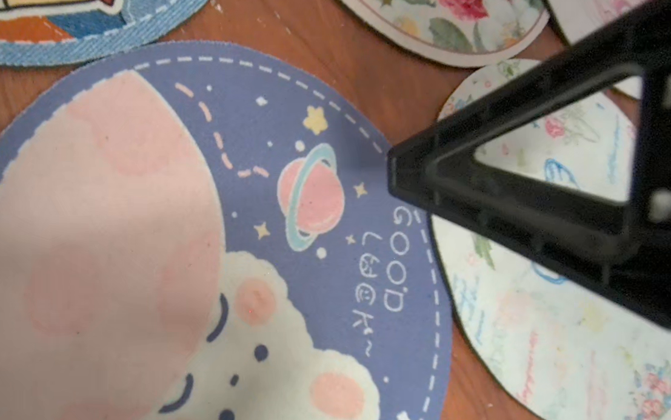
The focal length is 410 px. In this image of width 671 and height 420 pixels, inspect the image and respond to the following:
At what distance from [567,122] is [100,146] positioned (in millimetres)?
226

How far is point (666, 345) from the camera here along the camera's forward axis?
0.243 m

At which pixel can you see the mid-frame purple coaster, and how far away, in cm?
[199,294], 12.8 cm

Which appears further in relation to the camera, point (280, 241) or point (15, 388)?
point (280, 241)

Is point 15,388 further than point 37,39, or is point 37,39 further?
point 37,39

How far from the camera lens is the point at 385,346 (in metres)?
0.160

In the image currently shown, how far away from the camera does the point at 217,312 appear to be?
0.426ft

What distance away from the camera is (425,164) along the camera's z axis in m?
0.156

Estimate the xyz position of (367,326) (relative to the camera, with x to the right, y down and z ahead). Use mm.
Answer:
(11, 42, 158)

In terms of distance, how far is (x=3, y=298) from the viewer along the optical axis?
98 mm

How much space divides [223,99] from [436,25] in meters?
0.117

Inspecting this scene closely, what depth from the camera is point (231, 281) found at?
5.33 inches

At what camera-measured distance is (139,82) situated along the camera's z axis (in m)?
0.137

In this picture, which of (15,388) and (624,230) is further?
(624,230)

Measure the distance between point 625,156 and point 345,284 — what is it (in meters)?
0.186

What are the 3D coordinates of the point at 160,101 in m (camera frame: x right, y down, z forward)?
(-0.062, -0.036, 0.139)

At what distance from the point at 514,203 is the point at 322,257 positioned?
62 millimetres

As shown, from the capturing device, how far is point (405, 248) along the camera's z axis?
0.177m
